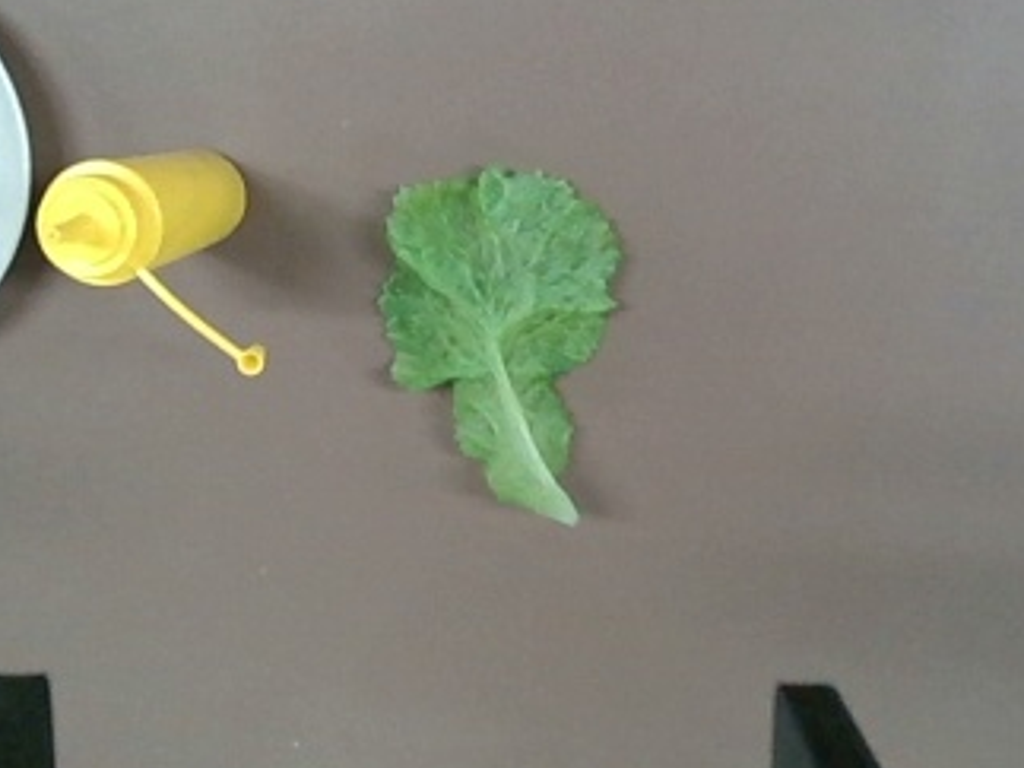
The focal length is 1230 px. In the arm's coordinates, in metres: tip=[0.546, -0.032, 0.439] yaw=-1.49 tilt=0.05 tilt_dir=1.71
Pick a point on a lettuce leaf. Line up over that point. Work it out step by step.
Lettuce leaf: pixel (492, 299)
Where the gripper would land: (518, 285)
Gap right in the image: about -0.012 m
Gap up in the image: about -0.007 m
Image right, in the arm's axes = (cos(yaw), sin(yaw)) = (cos(-1.49), sin(-1.49)) = (0.081, -0.997)
Image up, in the arm's axes = (-sin(yaw), cos(yaw)) = (0.997, 0.081)
Move = gap right * image right + gap up * image up = -0.012 * (0.081, -0.997) + (-0.007) * (0.997, 0.081) = (-0.008, 0.011) m
Target = tip + move = (0.546, -0.032) + (-0.008, 0.011) = (0.538, -0.021) m
Length of the move = sqrt((-0.008)^2 + 0.011^2) = 0.014 m
Already lined up (within 0.02 m)? 0.014 < 0.02, so yes
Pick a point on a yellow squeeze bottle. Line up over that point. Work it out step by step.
Yellow squeeze bottle: pixel (112, 220)
Where the gripper would land: (518, 285)
Gap right in the image: about -0.149 m
Gap up in the image: about 0.042 m
Image right, in the arm's axes = (cos(yaw), sin(yaw)) = (cos(-1.49), sin(-1.49)) = (0.081, -0.997)
Image up, in the arm's axes = (-sin(yaw), cos(yaw)) = (0.997, 0.081)
Move = gap right * image right + gap up * image up = -0.149 * (0.081, -0.997) + 0.042 * (0.997, 0.081) = (0.030, 0.152) m
Target = tip + move = (0.546, -0.032) + (0.030, 0.152) = (0.576, 0.120) m
Length of the move = sqrt(0.030^2 + 0.152^2) = 0.155 m
Already lined up (within 0.02 m)? 0.155 >= 0.02, so no
